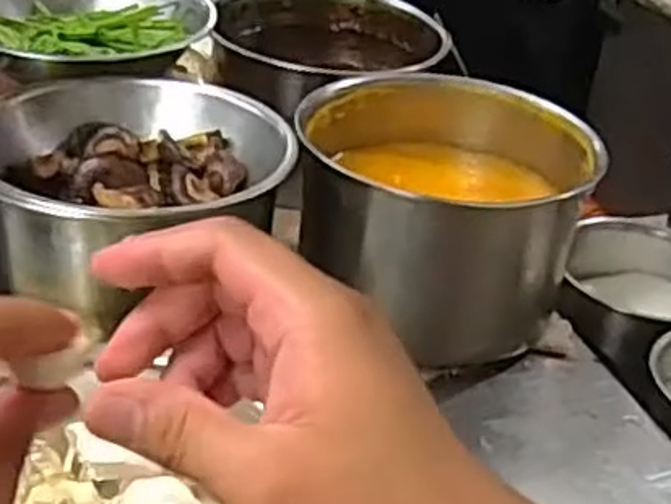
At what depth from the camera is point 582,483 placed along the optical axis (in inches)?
19.36

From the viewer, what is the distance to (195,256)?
1.083ft

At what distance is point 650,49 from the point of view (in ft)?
5.25

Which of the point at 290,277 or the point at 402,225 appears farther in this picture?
the point at 402,225

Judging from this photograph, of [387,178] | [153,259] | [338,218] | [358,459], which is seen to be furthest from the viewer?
[387,178]

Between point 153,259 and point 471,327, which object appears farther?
point 471,327

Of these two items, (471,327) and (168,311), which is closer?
(168,311)

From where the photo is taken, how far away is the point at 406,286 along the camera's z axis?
549 millimetres

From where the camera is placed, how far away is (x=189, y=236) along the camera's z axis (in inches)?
12.97

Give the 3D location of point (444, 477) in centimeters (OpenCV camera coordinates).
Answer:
(3.3, 6.8, 29.7)

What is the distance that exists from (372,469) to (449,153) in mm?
348

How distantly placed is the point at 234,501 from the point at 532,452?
0.26 m

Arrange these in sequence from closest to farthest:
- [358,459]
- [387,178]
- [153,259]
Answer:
[358,459], [153,259], [387,178]

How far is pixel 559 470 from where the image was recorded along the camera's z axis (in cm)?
49.8

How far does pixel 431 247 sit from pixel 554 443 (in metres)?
0.12

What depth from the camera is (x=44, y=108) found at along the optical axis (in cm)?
54.4

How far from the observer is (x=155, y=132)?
1.817ft

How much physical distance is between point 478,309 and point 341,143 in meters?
0.13

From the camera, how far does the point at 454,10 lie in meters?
1.16

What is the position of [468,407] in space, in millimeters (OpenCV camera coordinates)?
(72, 84, 531)

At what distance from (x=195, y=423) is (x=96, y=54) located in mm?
376

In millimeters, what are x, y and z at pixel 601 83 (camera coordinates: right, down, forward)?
(464, -293, 1724)

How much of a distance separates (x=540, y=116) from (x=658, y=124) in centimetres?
110.9
